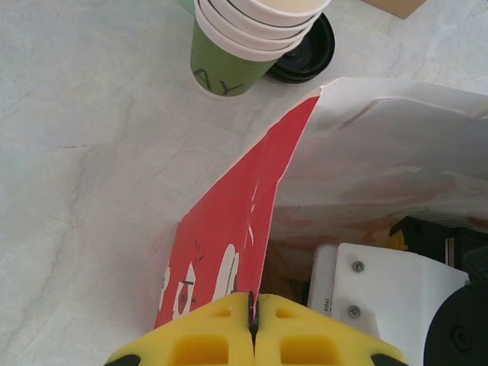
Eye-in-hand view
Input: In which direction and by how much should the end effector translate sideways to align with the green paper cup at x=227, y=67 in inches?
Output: 0.8 inches to the left
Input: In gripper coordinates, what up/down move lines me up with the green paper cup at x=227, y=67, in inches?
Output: 0.8 inches up
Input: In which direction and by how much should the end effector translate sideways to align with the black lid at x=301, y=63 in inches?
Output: 2.1 inches to the right
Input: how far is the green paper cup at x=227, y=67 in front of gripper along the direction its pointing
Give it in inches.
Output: 9.5 inches
